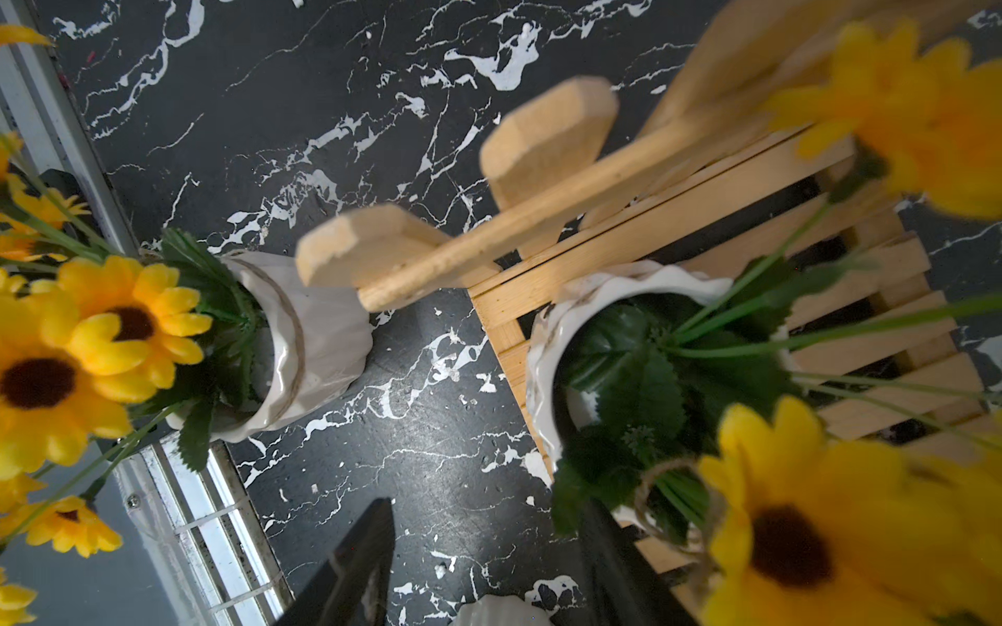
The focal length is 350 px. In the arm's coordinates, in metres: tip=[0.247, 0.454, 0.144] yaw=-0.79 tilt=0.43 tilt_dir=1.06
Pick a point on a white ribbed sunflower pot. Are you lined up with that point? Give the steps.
White ribbed sunflower pot: pixel (318, 318)
Where the gripper would land: (512, 400)
Gap right in the picture: about -0.098 m
Gap up in the picture: about 0.046 m
Picture right, in the arm's axes = (cos(yaw), sin(yaw)) = (cos(-0.79), sin(-0.79)) = (0.704, -0.710)
Picture up, in the arm's axes = (-sin(yaw), cos(yaw)) = (0.710, 0.704)
Move = gap right * picture right + gap up * picture up = -0.098 * (0.704, -0.710) + 0.046 * (0.710, 0.704) = (-0.036, 0.102) m
Goal = tip + move = (0.247, 0.454) + (-0.036, 0.102) = (0.211, 0.556) m
Distance to move = sqrt((-0.036)^2 + 0.102^2) = 0.108 m
Lined up (within 0.02 m)? 0.108 >= 0.02, so no
